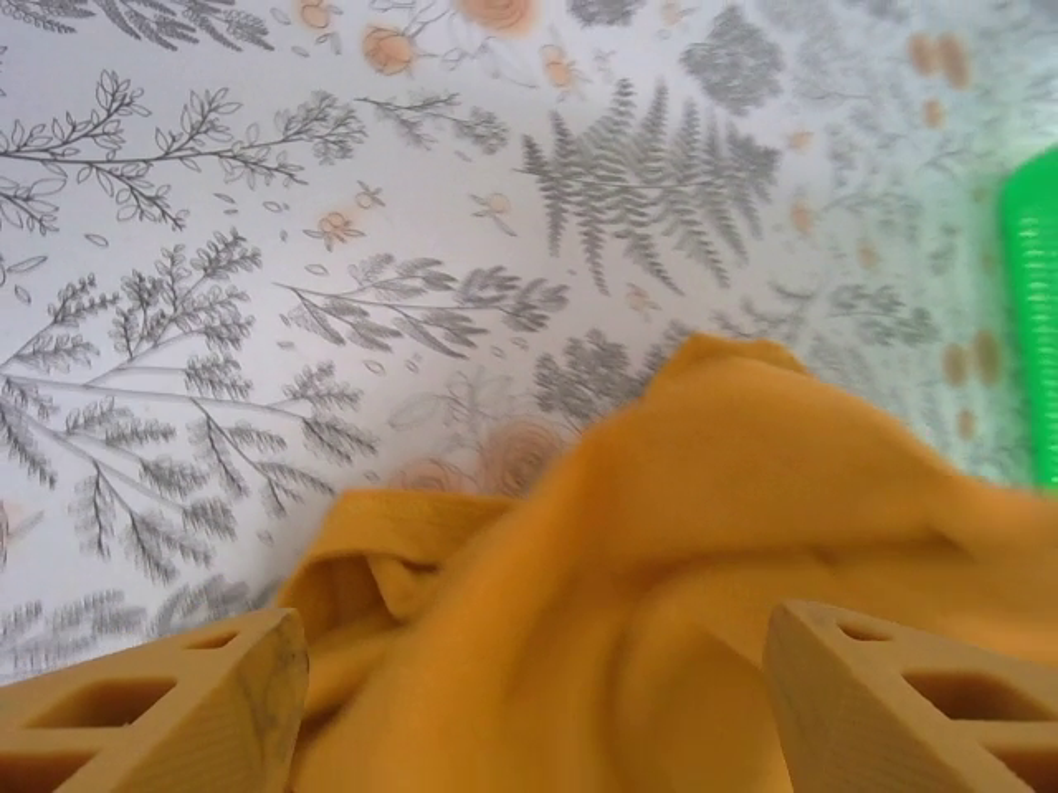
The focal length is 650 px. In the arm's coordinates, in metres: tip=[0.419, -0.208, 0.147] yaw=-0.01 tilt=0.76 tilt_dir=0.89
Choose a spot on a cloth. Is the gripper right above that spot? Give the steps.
Cloth: pixel (559, 640)
Going straight down, the gripper lands at: (337, 560)
Error right in the picture ≈ 0.050 m
Error up in the picture ≈ -0.020 m
Picture right, in the arm's axes = (cos(yaw), sin(yaw)) = (cos(-0.01), sin(-0.01)) = (1.000, -0.010)
Picture up, in the arm's axes = (-sin(yaw), cos(yaw)) = (0.010, 1.000)
Move = error right × picture right + error up × picture up = 0.050 × (1.000, -0.010) + (-0.020) × (0.010, 1.000) = (0.050, -0.021) m
Goal = tip + move = (0.419, -0.208) + (0.050, -0.021) = (0.469, -0.229) m
Length of the move = √(0.050² + (-0.021)²) = 0.054 m
Lined up (within 0.02 m)? 0.054 ≥ 0.02, so no
